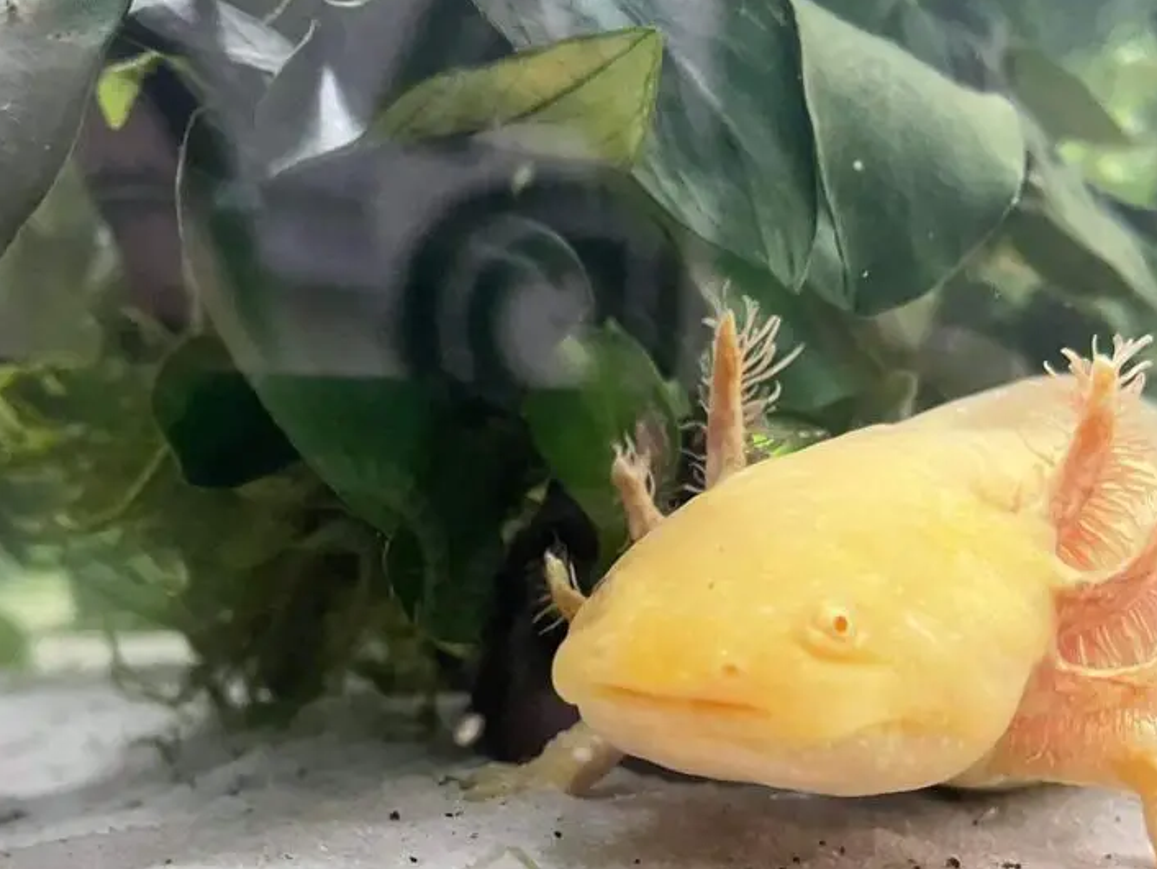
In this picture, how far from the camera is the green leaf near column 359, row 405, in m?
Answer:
The depth is 0.200 metres.
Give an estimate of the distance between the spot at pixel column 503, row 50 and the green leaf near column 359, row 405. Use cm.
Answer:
Roughly 3.9 centimetres in a straight line.
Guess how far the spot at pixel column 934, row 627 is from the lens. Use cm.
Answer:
Looks like 18.2 centimetres.
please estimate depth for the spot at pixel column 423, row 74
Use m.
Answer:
0.194 metres or so.
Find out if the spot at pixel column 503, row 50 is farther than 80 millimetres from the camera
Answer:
yes
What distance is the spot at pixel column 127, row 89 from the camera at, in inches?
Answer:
It's roughly 7.4 inches from the lens.
